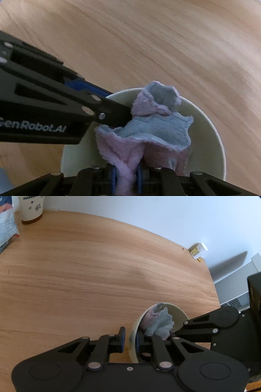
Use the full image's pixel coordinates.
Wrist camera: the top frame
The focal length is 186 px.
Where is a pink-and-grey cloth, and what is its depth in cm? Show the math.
Position in the image: (154, 130)
Edges: (106, 160), (191, 115)
Size in the image = √((191 - 106)² + (160 - 115)²) = 96 px
Actual size ≈ 6.0 cm
Depth = focal length · actual size / size in the image = 186 · 6.0 / 96 = 11.6 cm
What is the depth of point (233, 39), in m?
0.205
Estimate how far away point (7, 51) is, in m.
0.090
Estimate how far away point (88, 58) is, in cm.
23.7
